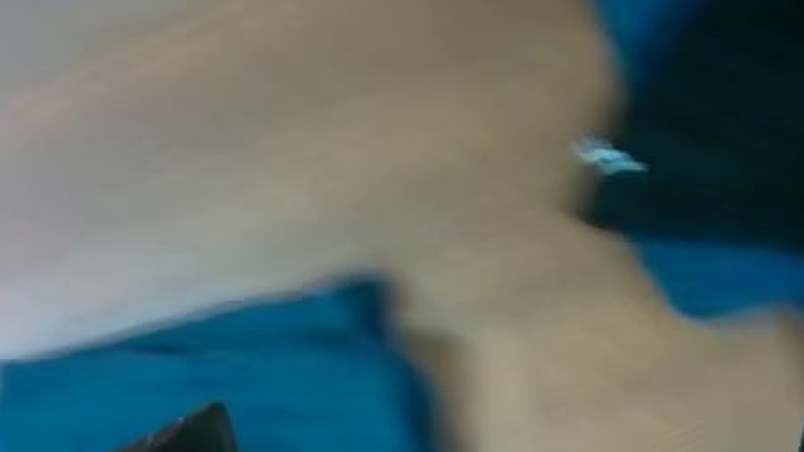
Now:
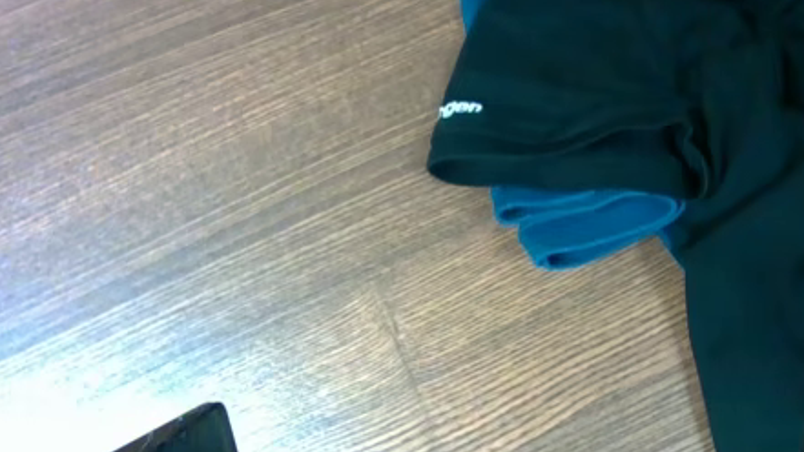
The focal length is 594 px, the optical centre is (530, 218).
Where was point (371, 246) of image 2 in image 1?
[510, 277]
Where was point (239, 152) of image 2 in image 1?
[397, 178]
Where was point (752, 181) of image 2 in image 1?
out of view
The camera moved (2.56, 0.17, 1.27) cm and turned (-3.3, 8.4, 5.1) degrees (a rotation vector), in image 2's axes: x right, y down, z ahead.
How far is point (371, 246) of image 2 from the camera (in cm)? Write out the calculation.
Same point in image 1: (510, 277)
Lens distortion: small
With the camera's turn undone = (510, 277) rotated by (3.3, -8.4, -5.1) degrees = (426, 249)
Disparity in x = 426 - 371 = 55 px
Pixels from centre = 426 - 530 = -104 px
Depth = (focal length · move right - pixels from centre · move ahead) / disparity = (594 · 2.56 - (-104) · 1.27) / 55 = (1520.64 - (-132.08)) / 55 = 1652.72 / 55 = 30.0 cm
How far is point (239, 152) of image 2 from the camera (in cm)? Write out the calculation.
Same point in image 1: (397, 178)
Lens distortion: small
With the camera's turn undone = (397, 178) rotated by (3.3, -8.4, -5.1) degrees = (296, 157)
Disparity in x = 296 - 239 = 57 px
Pixels from centre = 296 - 530 = -234 px
Depth = (focal length · move right - pixels from centre · move ahead) / disparity = (594 · 2.56 - (-234) · 1.27) / 57 = (1520.64 - (-297.18)) / 57 = 1817.82 / 57 = 31.9 cm
